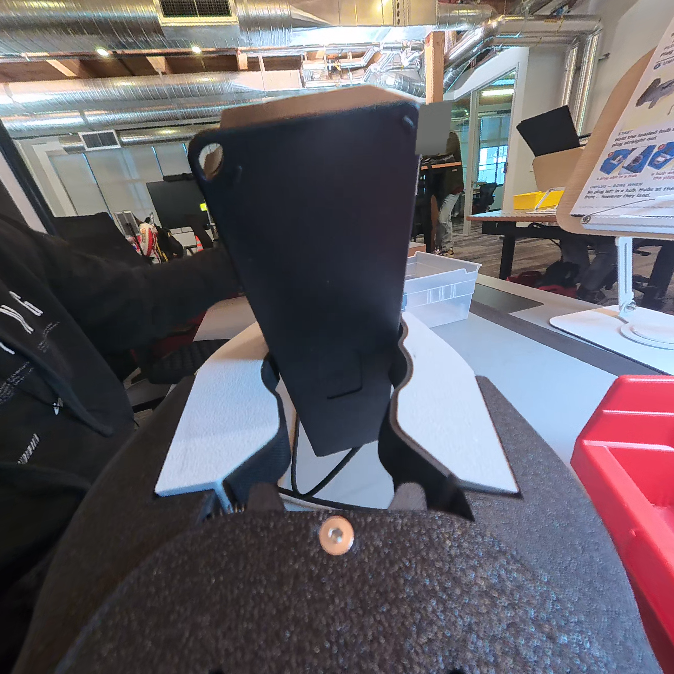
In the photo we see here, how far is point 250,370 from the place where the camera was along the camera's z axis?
93 millimetres

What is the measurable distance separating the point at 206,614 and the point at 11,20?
440.9cm

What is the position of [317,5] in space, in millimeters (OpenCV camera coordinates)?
(-198, -3365, 2873)

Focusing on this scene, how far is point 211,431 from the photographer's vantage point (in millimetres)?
73

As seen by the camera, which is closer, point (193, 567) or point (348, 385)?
point (193, 567)

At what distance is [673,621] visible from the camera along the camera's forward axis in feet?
0.423

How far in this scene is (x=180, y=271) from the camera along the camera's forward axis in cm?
48.5

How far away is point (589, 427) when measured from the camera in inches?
7.73

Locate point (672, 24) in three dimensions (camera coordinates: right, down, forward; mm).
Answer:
(423, -395, 357)

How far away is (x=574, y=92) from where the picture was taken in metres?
3.914

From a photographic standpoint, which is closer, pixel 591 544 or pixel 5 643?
pixel 591 544

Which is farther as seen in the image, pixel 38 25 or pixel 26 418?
pixel 38 25

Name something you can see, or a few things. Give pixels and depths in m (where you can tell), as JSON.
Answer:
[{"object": "white stand", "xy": [627, 321], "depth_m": 0.436}, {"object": "flat black hub", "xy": [310, 237], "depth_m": 0.073}, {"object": "black cable", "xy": [322, 485]}]

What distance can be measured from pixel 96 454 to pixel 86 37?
4209mm

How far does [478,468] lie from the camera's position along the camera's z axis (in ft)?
0.210

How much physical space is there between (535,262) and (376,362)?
4218 mm

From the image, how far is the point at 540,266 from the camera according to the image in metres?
3.248

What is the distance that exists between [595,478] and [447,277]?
34.9 centimetres
